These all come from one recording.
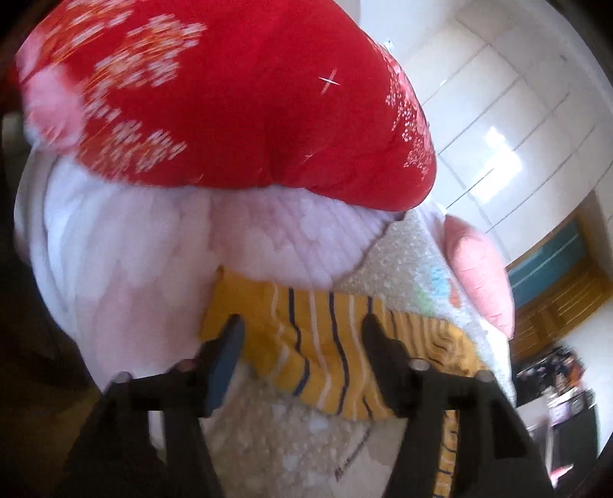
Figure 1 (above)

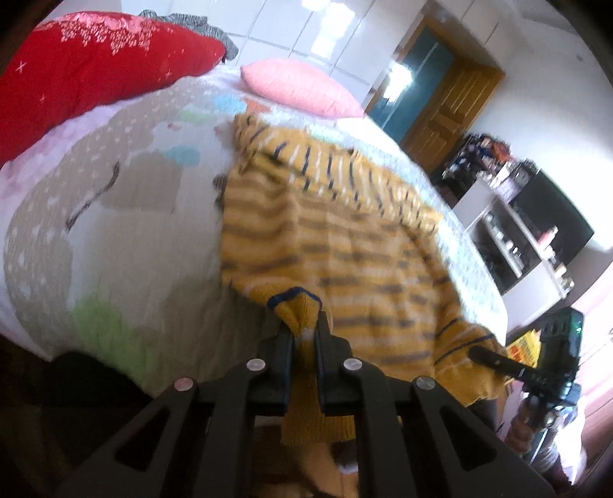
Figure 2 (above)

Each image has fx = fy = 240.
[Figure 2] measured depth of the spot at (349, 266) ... 9.1 in
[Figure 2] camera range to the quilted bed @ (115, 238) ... 6.0 in
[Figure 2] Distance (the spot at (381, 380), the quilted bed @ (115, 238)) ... 8.3 in
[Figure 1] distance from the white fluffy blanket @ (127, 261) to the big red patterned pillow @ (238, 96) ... 5.6 in
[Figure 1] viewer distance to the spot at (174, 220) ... 7.0 in
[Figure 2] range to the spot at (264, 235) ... 8.3 in
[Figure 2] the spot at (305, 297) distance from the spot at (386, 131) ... 145.9 in
